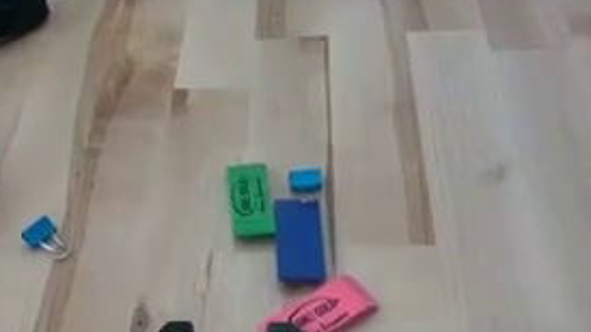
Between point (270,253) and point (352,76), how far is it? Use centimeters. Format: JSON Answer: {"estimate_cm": 13.0}
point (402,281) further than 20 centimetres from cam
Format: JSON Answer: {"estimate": true}
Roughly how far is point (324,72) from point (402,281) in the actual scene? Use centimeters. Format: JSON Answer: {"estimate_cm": 14.4}
